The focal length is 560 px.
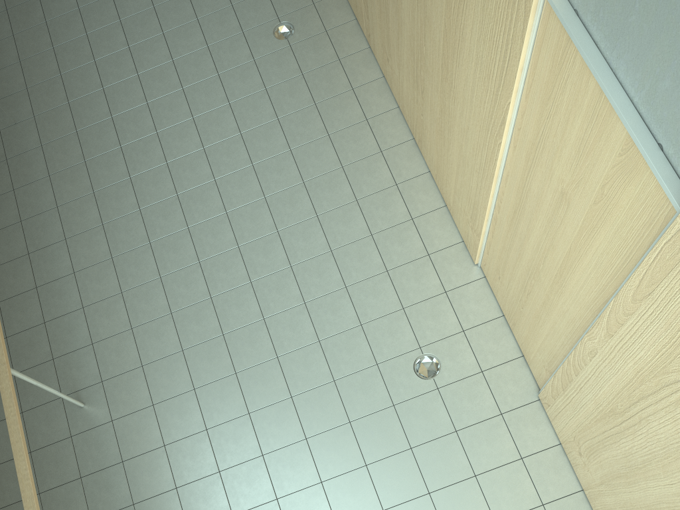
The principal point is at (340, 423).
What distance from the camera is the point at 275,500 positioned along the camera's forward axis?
3822 mm

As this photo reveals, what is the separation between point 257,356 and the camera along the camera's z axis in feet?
13.4

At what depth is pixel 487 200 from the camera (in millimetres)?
3356

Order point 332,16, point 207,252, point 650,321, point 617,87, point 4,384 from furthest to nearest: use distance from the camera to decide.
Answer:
point 332,16, point 207,252, point 4,384, point 650,321, point 617,87

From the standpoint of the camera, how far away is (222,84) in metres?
4.71

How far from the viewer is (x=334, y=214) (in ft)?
14.1

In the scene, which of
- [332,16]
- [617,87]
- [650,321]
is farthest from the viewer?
[332,16]

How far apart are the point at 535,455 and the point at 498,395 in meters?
0.47

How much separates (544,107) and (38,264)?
3890mm

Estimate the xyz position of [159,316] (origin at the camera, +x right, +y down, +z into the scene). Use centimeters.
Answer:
(-137, -81, 426)

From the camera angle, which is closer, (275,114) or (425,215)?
(425,215)

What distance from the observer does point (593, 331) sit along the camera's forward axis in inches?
105

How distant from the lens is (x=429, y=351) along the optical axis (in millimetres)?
3938

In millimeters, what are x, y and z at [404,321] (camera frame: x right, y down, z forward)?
(456, -732, 4017)

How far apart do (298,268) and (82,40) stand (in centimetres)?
308

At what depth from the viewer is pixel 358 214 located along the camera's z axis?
426 cm

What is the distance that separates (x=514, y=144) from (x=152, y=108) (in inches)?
132

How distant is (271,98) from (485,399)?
3041 millimetres

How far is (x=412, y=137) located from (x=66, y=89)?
3.05 metres

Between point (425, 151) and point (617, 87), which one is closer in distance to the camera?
point (617, 87)

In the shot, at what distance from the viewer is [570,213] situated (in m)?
2.52

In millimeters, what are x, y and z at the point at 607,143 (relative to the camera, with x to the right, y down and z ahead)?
(982, -1029, 2068)
